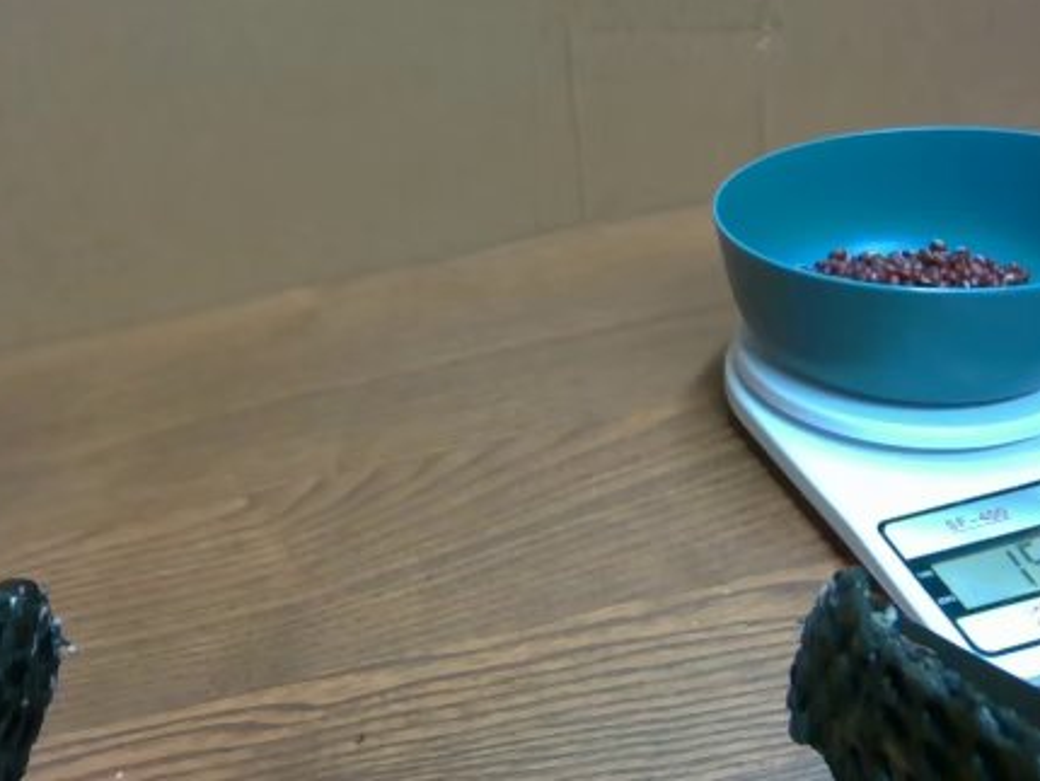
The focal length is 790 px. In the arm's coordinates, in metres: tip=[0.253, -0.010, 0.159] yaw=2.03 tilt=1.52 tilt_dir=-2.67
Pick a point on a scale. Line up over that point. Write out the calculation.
Scale: pixel (1014, 506)
Spot straight below the gripper: below the picture
Gap right in the picture ~ 0.183 m
Gap up in the picture ~ 0.149 m
Picture right, in the arm's axes = (cos(yaw), sin(yaw)) = (cos(2.03), sin(2.03)) = (-0.443, 0.896)
Picture up, in the arm's axes = (-sin(yaw), cos(yaw)) = (-0.896, -0.443)
Move = gap right * picture right + gap up * picture up = 0.183 * (-0.443, 0.896) + 0.149 * (-0.896, -0.443) = (-0.215, 0.098) m
New position = tip + move = (0.253, -0.010) + (-0.215, 0.098) = (0.038, 0.088) m
Distance to move = sqrt((-0.215)**2 + 0.098**2) = 0.236 m
Lined up before moving (within 0.02 m)? 0.236 >= 0.02, so no
